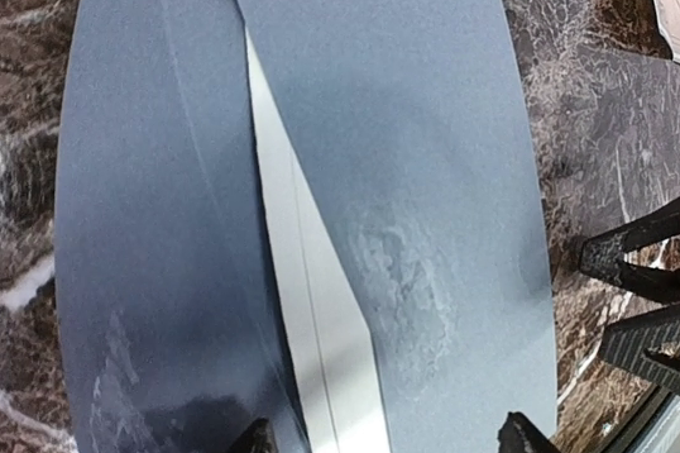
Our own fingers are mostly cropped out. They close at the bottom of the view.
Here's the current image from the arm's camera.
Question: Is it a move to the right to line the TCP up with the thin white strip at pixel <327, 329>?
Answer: no

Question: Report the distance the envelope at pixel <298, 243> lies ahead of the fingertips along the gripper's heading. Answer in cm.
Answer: 3.3

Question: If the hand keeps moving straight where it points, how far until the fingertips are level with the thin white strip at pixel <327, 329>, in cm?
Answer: 2.9

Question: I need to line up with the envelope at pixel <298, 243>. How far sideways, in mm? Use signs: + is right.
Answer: -23

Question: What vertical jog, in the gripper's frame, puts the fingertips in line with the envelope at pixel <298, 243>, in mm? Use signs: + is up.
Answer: 34

